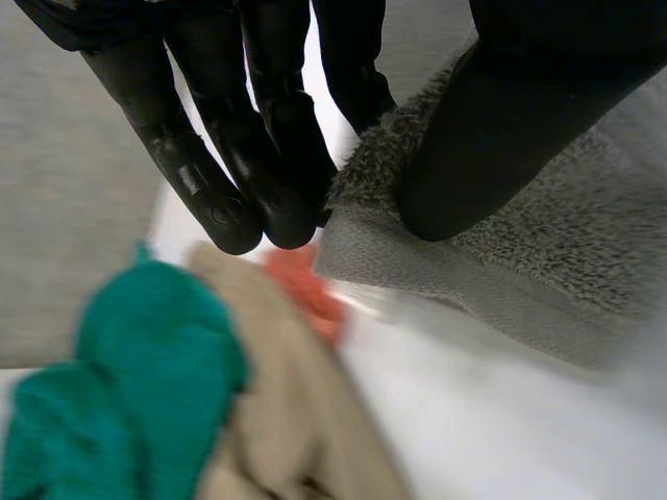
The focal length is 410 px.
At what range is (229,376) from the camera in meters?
0.304

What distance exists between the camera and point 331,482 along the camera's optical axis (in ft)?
0.810

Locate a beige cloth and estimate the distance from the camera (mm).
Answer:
(280, 396), 282 mm

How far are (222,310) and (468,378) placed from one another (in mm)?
206

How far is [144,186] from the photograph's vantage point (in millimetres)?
632

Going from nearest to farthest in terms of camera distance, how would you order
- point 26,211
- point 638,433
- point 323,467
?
point 638,433
point 323,467
point 26,211

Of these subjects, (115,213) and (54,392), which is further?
(115,213)

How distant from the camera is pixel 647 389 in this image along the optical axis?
0.167 meters

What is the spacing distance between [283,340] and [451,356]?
0.400 ft

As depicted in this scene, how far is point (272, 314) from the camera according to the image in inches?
12.48

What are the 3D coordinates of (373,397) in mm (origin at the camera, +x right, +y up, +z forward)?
(26, -95, 271)

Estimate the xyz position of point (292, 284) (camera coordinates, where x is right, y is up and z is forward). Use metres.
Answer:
(-0.033, -0.025, 0.322)

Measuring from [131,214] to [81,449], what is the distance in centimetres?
43.5

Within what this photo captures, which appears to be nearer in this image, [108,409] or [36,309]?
[108,409]

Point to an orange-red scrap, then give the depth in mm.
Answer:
(303,288), 318 mm

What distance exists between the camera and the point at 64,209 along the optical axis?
0.570 meters

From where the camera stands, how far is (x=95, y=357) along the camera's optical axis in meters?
0.332

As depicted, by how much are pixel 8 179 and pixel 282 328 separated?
46.1 cm

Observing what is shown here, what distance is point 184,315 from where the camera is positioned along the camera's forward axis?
0.333 meters
